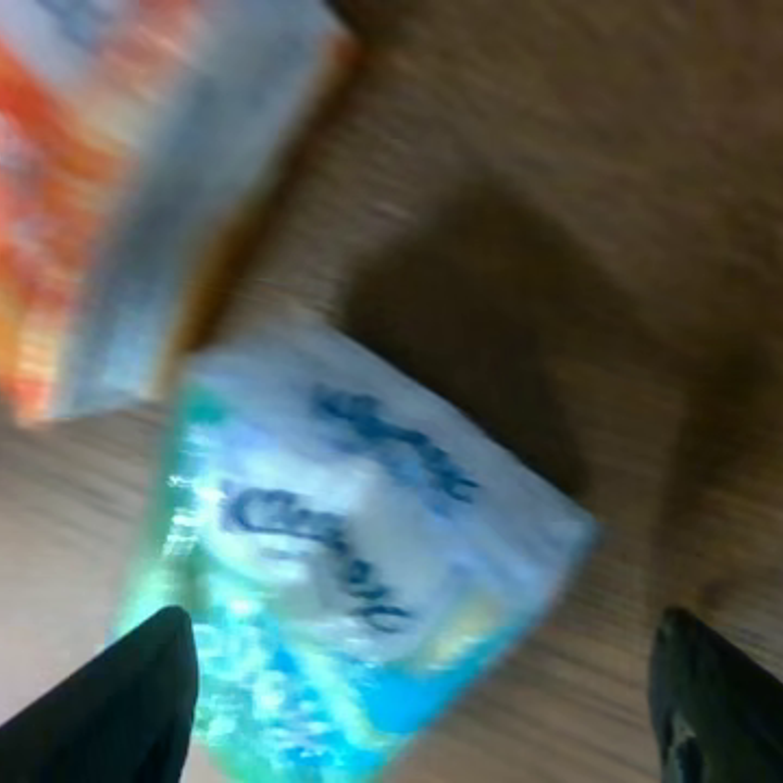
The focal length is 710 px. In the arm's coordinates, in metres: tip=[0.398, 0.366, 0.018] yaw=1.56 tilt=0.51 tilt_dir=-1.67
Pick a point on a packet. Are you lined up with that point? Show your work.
Packet: pixel (362, 547)
Spot straight below the gripper: (410, 648)
Offset right in the picture ≈ -0.002 m
Offset up in the picture ≈ 0.020 m
Picture right, in the arm's axes = (cos(yaw), sin(yaw)) = (cos(1.56), sin(1.56)) = (0.011, 1.000)
Picture up, in the arm's axes = (-sin(yaw), cos(yaw)) = (-1.000, 0.011)
Move = offset right × picture right + offset up × picture up = -0.002 × (0.011, 1.000) + 0.020 × (-1.000, 0.011) = (-0.020, -0.002) m
Target = tip + move = (0.398, 0.366) + (-0.020, -0.002) = (0.378, 0.364) m
Length of the move = √((-0.020)² + (-0.002)²) = 0.02010 m
Lined up (within 0.02 m)? 0.02010 ≥ 0.02, so no
